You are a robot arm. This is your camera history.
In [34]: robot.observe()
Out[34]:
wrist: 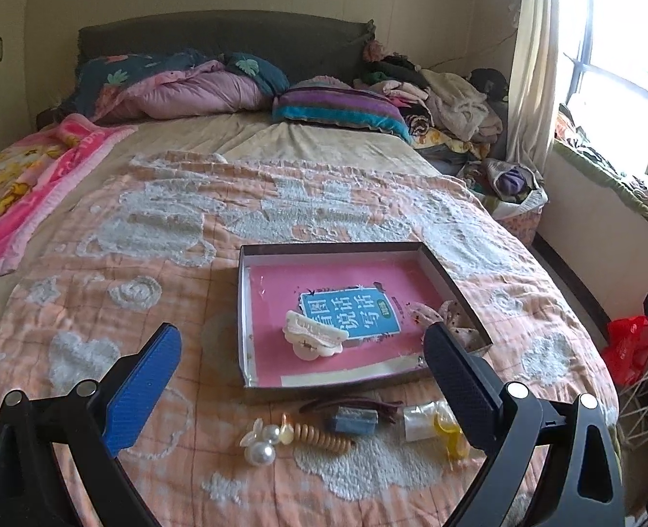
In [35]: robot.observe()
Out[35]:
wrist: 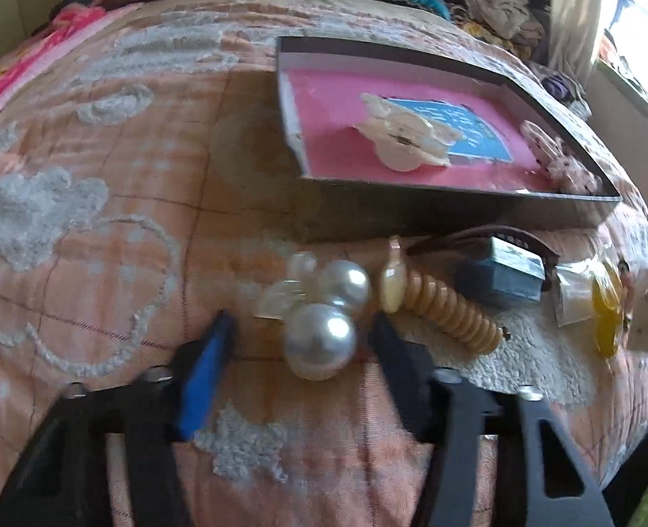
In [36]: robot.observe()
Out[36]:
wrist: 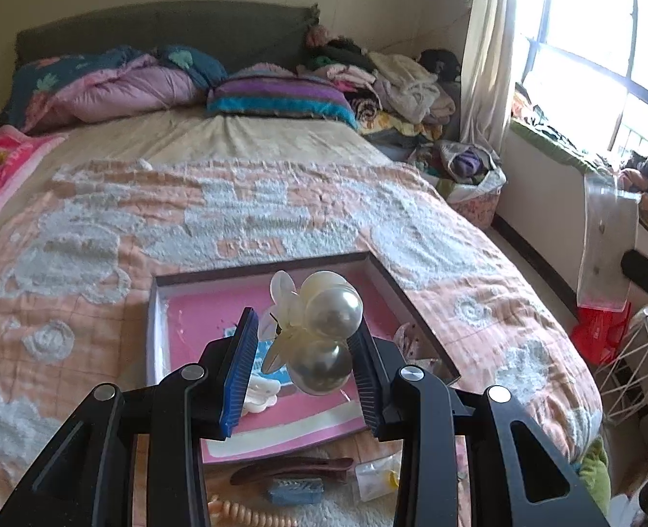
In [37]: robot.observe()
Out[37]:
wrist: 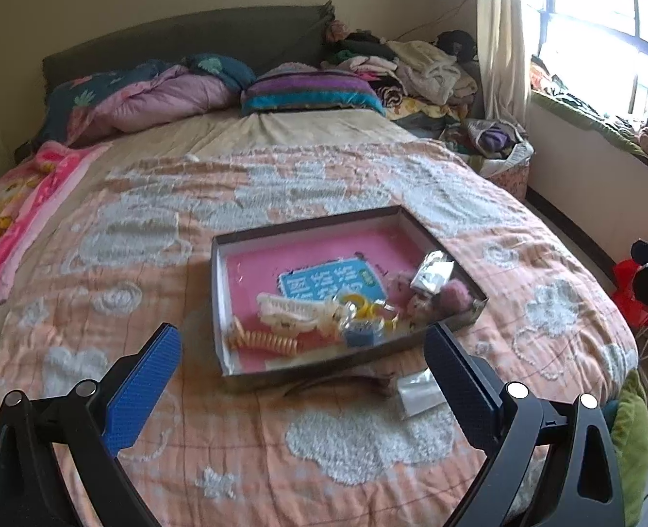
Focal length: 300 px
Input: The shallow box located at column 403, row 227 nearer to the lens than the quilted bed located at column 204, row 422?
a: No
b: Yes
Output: a
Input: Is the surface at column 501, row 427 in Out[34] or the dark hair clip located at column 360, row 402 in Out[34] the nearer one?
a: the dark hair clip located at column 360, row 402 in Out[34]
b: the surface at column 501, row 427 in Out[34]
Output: b
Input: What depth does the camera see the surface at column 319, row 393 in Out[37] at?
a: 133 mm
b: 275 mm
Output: b
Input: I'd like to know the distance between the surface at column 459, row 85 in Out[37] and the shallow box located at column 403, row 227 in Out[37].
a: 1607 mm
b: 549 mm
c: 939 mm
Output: a
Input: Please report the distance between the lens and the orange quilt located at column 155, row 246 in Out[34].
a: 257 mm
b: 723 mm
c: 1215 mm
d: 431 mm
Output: d
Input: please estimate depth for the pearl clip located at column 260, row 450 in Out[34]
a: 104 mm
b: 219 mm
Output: b
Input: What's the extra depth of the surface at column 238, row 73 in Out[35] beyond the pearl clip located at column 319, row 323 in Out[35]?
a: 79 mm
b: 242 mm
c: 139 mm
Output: c
